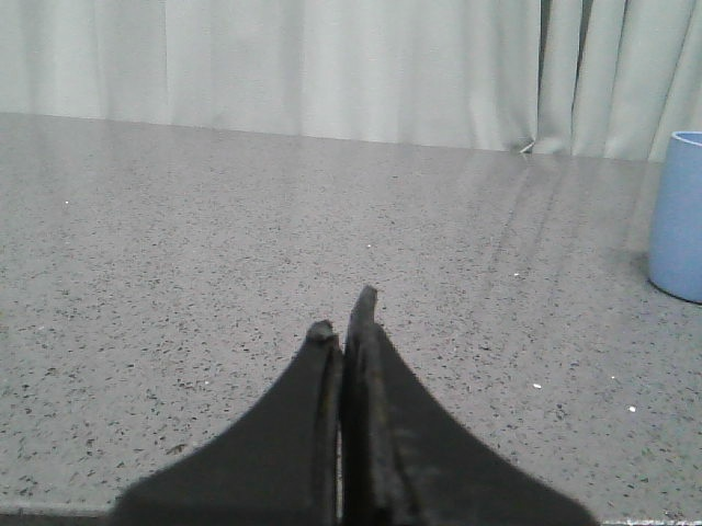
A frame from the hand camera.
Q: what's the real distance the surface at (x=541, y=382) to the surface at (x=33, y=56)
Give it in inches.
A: 29.9 inches
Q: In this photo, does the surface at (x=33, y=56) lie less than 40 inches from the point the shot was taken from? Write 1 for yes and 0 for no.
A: 1
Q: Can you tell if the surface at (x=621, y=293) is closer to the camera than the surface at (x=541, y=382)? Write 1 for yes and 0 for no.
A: 0
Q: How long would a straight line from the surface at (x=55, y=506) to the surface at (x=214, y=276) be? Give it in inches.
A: 7.0 inches
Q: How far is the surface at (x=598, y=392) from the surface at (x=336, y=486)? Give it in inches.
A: 8.8 inches
